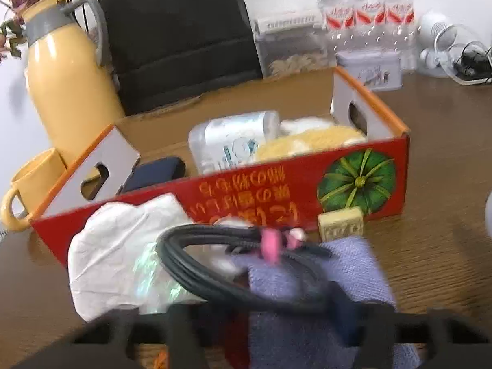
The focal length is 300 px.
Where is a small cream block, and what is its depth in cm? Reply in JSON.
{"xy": [340, 223], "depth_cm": 21.6}
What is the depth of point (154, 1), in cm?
38.8
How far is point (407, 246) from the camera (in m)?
0.21
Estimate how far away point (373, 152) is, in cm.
19.2
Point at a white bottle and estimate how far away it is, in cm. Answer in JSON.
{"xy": [230, 137], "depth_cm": 26.6}
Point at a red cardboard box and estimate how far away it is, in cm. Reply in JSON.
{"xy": [267, 194], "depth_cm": 20.8}
